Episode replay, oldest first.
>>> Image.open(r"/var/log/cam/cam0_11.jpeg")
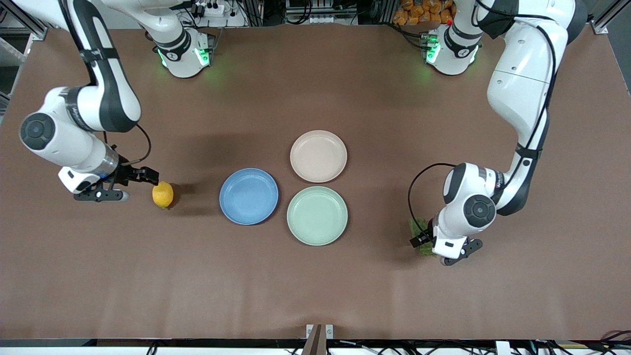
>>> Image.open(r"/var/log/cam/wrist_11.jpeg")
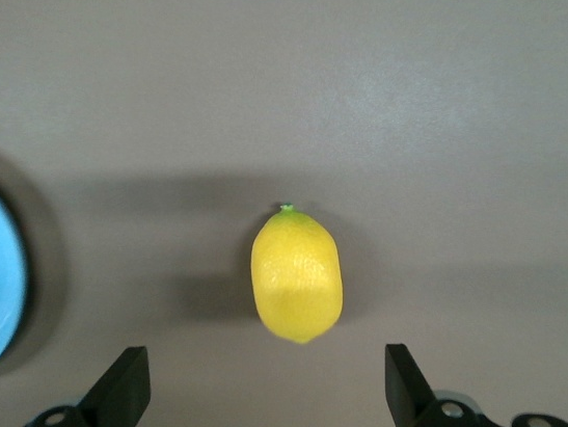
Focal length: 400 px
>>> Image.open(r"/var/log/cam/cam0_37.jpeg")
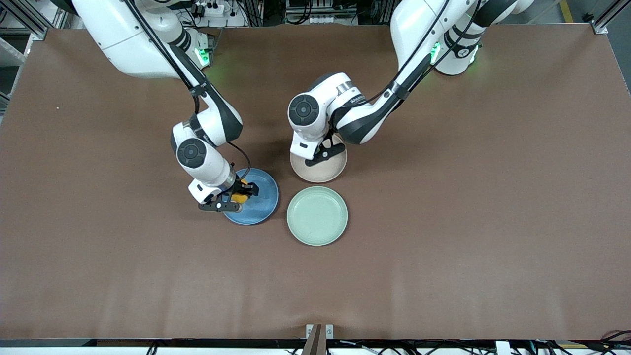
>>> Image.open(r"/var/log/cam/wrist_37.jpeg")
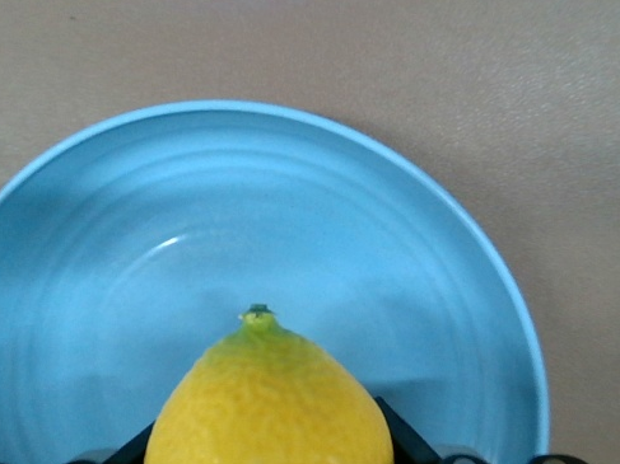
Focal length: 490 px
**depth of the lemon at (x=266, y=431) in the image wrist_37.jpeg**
It's 10.2 centimeters away.

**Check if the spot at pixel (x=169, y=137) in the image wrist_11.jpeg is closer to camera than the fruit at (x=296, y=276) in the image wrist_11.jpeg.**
no

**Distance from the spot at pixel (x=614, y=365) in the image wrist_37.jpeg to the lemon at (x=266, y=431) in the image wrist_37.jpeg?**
Straight line: 13.2 centimeters.

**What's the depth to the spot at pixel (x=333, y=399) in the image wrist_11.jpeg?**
Somewhere near 32.2 centimeters.

